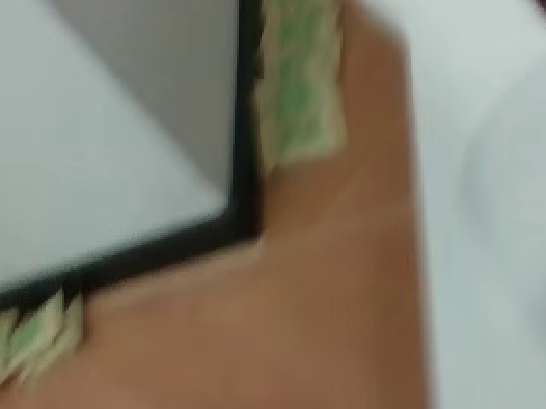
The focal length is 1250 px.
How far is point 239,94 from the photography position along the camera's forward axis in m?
1.68

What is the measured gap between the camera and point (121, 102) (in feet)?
4.61

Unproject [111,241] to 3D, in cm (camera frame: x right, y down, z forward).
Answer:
(-21.1, 4.9, 163.1)

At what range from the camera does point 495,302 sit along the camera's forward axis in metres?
0.35

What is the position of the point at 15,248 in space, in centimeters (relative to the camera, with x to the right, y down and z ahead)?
(-33.8, 5.7, 164.9)

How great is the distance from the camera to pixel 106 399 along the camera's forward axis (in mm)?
1550

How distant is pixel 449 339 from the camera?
14.00 inches

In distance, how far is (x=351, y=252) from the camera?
1.48 metres

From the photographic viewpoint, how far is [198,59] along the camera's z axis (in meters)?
1.60

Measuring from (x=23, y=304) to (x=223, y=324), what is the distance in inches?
13.96

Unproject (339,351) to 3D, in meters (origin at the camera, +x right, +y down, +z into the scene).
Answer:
(0.074, 0.165, 1.401)

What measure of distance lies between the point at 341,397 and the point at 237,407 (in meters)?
0.14

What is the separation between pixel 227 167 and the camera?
158.6 centimetres

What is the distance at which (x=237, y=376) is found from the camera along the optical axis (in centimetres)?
146.2

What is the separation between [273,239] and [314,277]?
97mm
